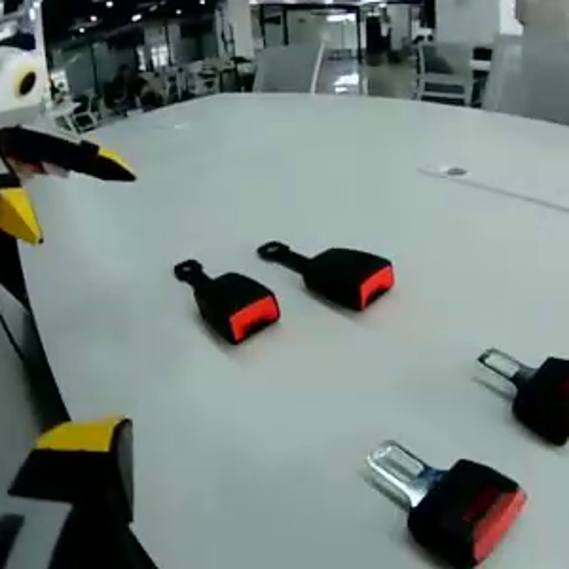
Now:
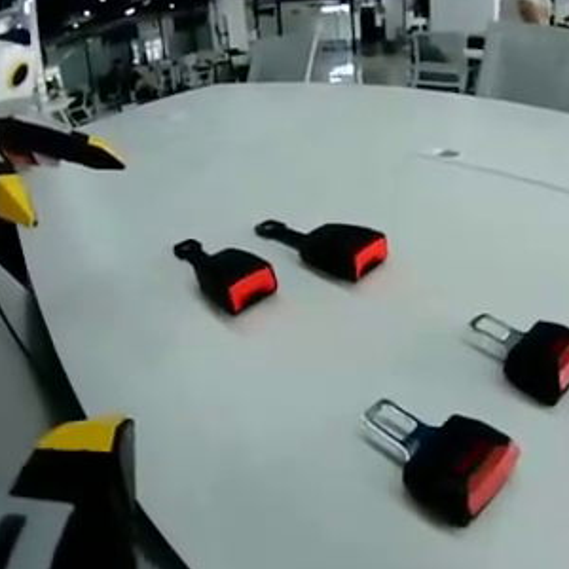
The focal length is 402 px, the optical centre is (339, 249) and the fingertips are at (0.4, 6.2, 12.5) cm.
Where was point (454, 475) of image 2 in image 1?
[460, 522]
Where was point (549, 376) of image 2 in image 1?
[559, 417]
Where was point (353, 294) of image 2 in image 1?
[358, 324]
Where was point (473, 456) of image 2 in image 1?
[480, 502]
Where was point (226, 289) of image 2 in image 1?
[227, 317]
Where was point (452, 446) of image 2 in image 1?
[459, 492]
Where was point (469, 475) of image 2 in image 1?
[476, 521]
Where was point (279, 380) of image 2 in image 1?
[282, 414]
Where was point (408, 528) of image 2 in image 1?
out of view
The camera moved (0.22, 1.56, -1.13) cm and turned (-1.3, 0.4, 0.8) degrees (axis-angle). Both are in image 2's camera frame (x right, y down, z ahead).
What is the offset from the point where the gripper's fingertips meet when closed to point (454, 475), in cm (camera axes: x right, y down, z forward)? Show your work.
Same point in image 1: (460, 522)
Lens distortion: too large to triangulate
Depth by eye: about 16.5 cm
Right of the camera: about 5.5 cm
Down from the camera: about 10.8 cm
Offset = (right, down, depth) - fingertips = (5.5, 10.8, 16.5) - (0.4, 6.2, 12.5) = (5.1, 4.6, 4.0) cm
Would closing now pinch that exact spot? no
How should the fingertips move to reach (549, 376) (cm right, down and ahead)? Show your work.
Same point in image 1: (559, 417)
Lens distortion: too large to triangulate
Depth by eye: about 21.6 cm
Right of the camera: about 13.0 cm
Down from the camera: about 7.9 cm
Offset = (right, down, depth) - fingertips = (13.0, 7.9, 21.6) - (0.4, 6.2, 12.5) = (12.6, 1.7, 9.1) cm
Would closing now pinch that exact spot? no
